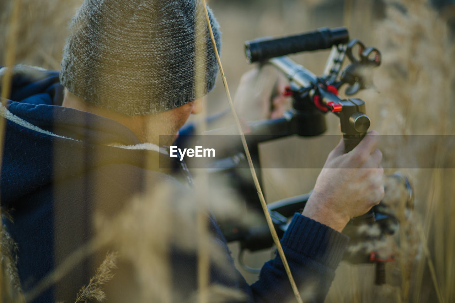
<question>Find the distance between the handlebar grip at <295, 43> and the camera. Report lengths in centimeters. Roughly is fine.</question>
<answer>64 centimeters.</answer>
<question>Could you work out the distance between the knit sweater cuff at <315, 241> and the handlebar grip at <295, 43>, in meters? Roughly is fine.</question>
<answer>Around 0.31 meters.</answer>
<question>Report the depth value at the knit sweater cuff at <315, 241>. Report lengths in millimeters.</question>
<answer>That's 494 millimeters.</answer>
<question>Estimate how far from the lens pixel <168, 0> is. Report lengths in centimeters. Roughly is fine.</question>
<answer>I'd say 50 centimeters.</answer>
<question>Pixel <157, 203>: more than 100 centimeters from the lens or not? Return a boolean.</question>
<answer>false</answer>
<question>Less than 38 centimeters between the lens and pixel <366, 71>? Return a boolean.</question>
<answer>false</answer>
